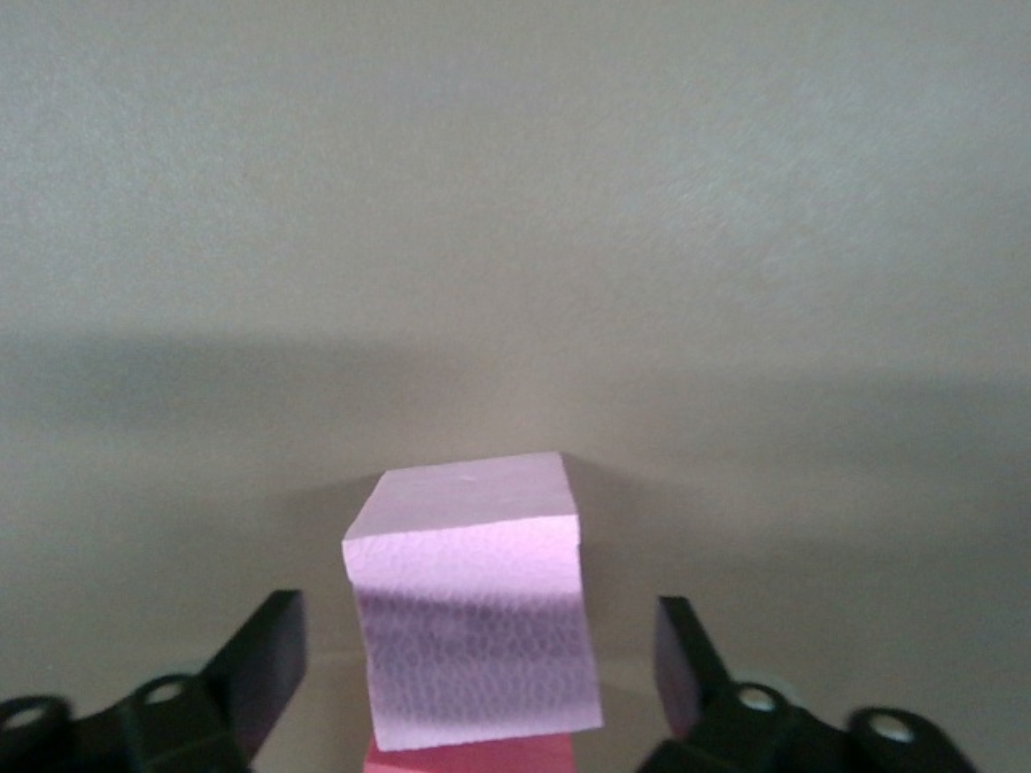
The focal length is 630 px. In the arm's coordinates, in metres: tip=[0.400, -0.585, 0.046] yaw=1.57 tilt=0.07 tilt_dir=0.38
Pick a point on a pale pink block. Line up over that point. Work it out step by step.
Pale pink block: at (472, 604)
Where the gripper would land: (481, 629)
Offset right in the image ~ 0.000 m
Offset up in the image ~ 0.019 m
Image right, in the arm's axes = (cos(yaw), sin(yaw)) = (cos(1.57), sin(1.57)) = (0.001, 1.000)
Image up, in the arm's axes = (-sin(yaw), cos(yaw)) = (-1.000, 0.001)
Move = offset right * image right + offset up * image up = 0.000 * (0.001, 1.000) + 0.019 * (-1.000, 0.001) = (-0.019, 0.000) m
Goal = tip + move = (0.400, -0.585) + (-0.019, 0.000) = (0.381, -0.585) m
Length of the move = sqrt((-0.019)**2 + 0.000**2) = 0.019 m
Lined up already (within 0.02 m)? 0.019 < 0.02, so yes
